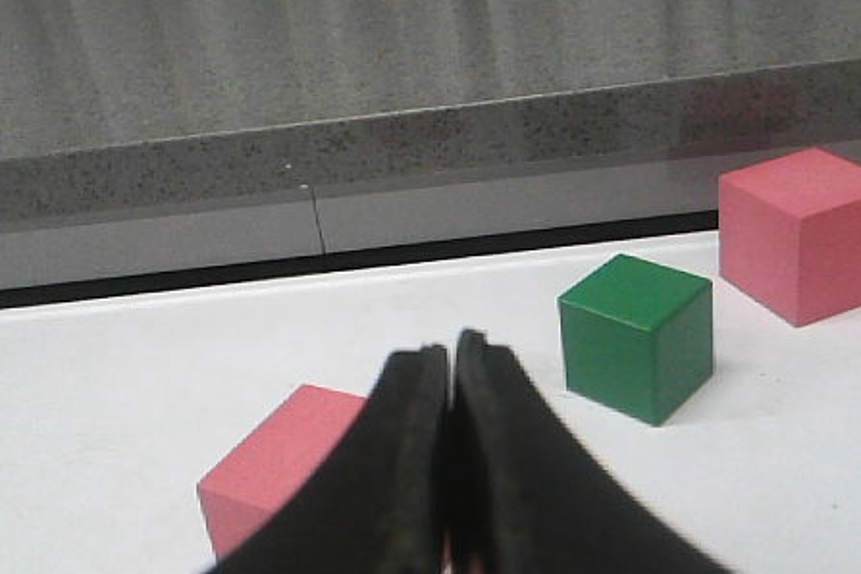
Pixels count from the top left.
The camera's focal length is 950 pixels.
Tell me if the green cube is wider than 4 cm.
Yes
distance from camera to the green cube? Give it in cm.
39
